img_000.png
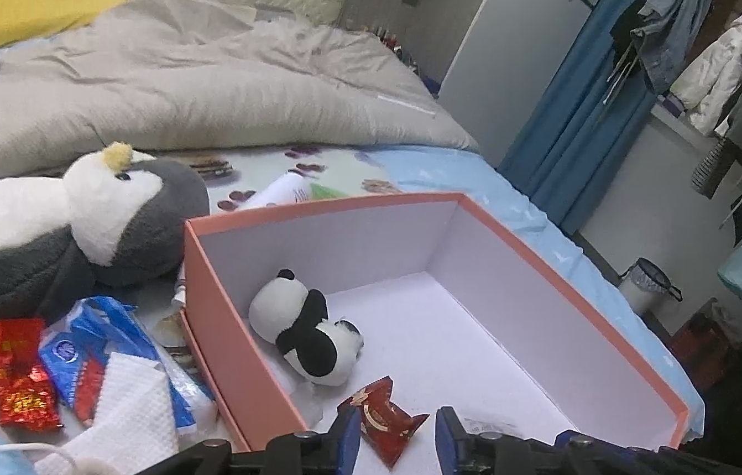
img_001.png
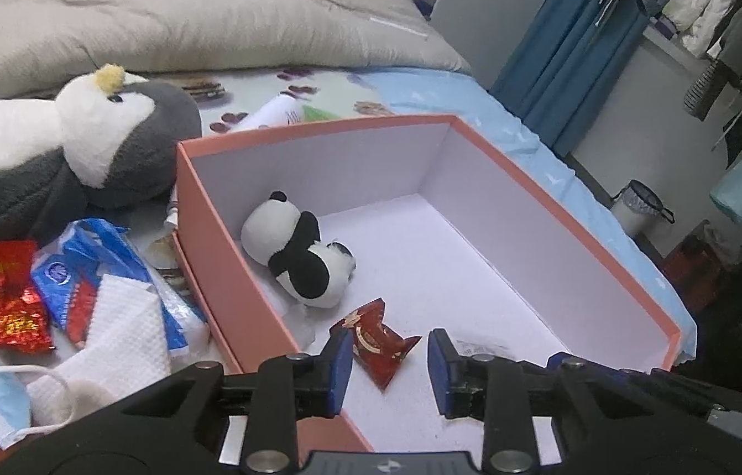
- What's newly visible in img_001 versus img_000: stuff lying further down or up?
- down
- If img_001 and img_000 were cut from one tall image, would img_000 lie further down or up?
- up
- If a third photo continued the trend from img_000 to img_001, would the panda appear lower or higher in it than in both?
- higher
